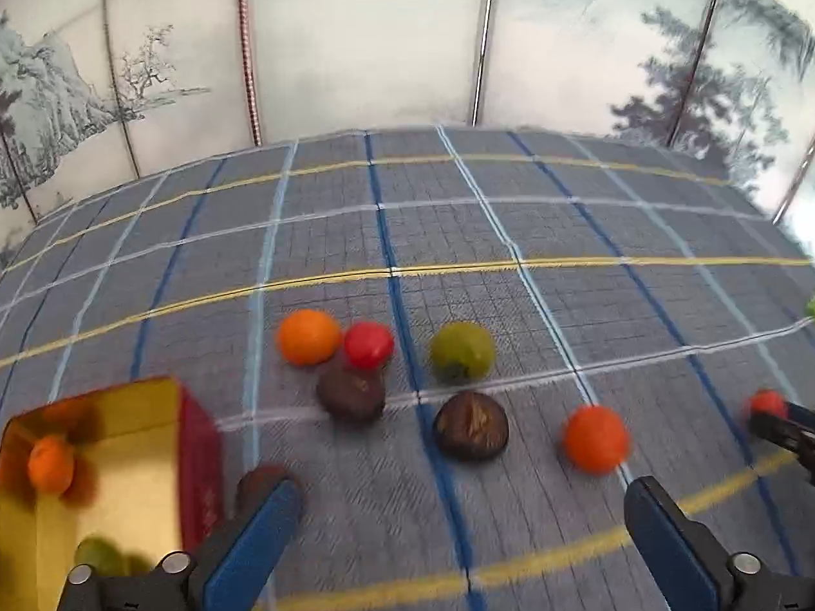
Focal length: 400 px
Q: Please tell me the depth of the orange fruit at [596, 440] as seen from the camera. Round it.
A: 19 cm.
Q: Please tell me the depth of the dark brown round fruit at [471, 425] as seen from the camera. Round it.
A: 20 cm.
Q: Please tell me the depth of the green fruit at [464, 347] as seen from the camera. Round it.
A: 22 cm.
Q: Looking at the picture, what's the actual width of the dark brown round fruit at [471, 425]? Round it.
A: 4 cm.
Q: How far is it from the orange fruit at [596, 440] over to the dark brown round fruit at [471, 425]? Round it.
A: 7 cm.
